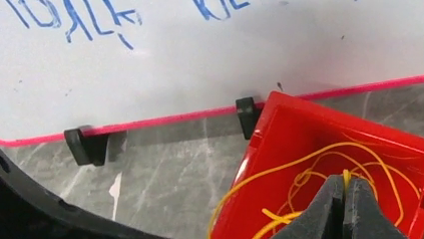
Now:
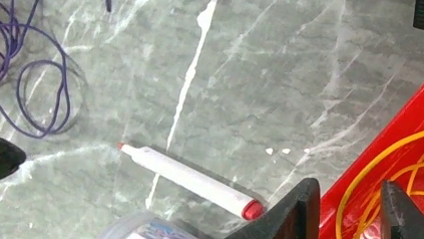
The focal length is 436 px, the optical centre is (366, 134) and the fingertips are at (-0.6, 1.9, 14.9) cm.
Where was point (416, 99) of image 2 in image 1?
[243, 168]
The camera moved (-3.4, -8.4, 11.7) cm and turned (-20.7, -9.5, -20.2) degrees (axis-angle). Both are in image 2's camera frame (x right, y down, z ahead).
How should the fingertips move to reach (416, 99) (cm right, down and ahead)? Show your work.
Match in image 1: (243, 168)
Lens distortion: small
Corrected for the turn = (243, 168) rotated by (20.7, 9.5, 20.2) degrees = (337, -22)
Parallax in y = -22 − 99 = -121 px
Pixels from centre = -22 − 134 = -156 px
Depth = (focal length × move down − pixels from centre × move ahead) / parallax = (436 × (-8.4) − (-156) × 11.7) / (-121) = (-3662.4 − (-1825.2)) / (-121) = -1837.2 / (-121) = 15.2 cm
Right of the camera = (x − centre x) × depth / focal length = (416 − 366) × 15.2 / 436 = 1.7 cm
Down from the camera = (y − centre y) × depth / focal length = (99 − 134) × 15.2 / 436 = -1.2 cm
From the fingertips = (right, down, depth) − fingertips = (1.7, -1.2, 15.2) − (-0.6, 1.9, 14.9) = (2.3, -3.1, 0.3) cm
Between the fingers? no
